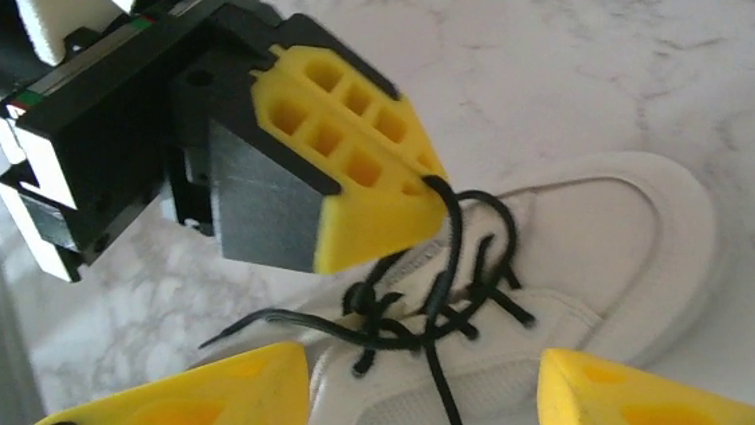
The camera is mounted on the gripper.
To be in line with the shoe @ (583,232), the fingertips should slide 5.6 centimeters right.
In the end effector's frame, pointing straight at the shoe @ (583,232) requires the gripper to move down.
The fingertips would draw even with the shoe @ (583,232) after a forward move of 9.1 centimeters.
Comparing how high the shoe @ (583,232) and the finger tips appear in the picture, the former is higher.
